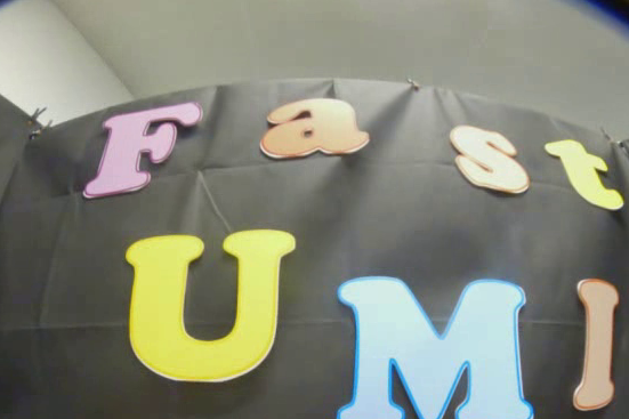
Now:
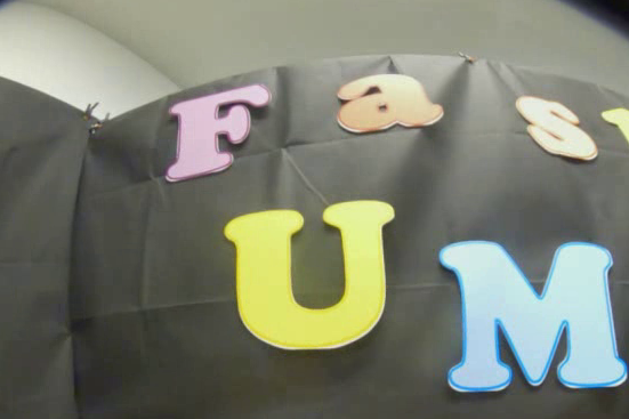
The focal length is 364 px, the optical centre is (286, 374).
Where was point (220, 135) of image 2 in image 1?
[143, 153]
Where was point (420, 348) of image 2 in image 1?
[311, 385]
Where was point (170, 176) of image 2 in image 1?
[87, 192]
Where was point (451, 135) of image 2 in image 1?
[373, 164]
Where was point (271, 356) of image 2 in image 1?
[161, 385]
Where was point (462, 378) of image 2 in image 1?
[351, 418]
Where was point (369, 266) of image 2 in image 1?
[262, 299]
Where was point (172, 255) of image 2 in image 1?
[76, 274]
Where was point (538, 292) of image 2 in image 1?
[439, 332]
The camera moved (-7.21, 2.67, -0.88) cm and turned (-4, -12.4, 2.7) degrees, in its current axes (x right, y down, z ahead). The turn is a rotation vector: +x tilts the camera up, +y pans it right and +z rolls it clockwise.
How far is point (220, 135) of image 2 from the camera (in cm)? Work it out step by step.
In image 1: (143, 153)
Lens distortion: too large to triangulate
Depth ≈ 89.4 cm
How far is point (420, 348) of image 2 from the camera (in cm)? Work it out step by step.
In image 1: (311, 385)
Lens distortion: too large to triangulate
Depth ≈ 67.3 cm
